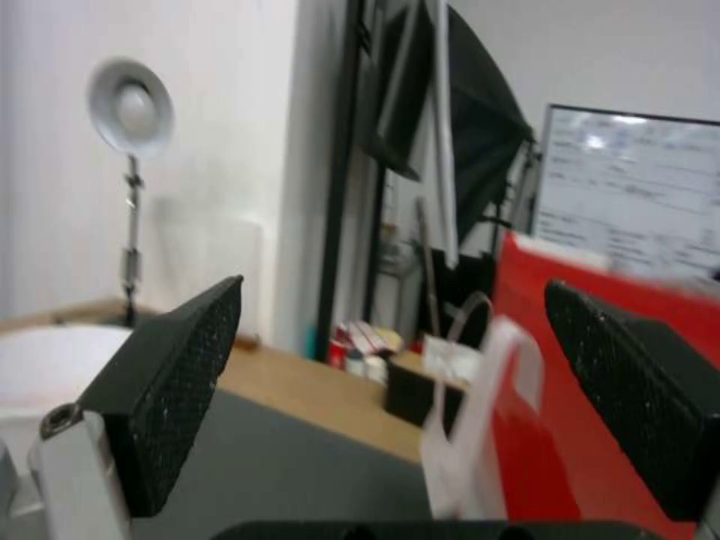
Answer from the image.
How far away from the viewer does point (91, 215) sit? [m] 1.009 metres
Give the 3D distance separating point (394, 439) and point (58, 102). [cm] 112.5 centimetres
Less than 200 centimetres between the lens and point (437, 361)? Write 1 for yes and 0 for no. 1
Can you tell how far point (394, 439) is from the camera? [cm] 63.9 centimetres
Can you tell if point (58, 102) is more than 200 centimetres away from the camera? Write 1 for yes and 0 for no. 0
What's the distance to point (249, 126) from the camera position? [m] 0.854 metres
